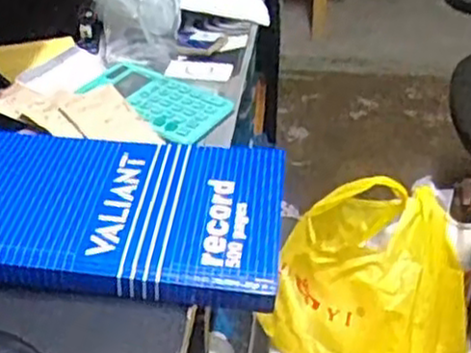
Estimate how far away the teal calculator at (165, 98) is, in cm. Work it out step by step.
Edges: (87, 82), (216, 128)
Physical size: about 14.3 cm
Size in the image = sqrt((216 - 87)^2 + (128 - 82)^2) = 137 px
Focal length: about 740 px
Depth = focal length * physical size / size in the image = 740 * 14.3 / 137 = 77.2 cm
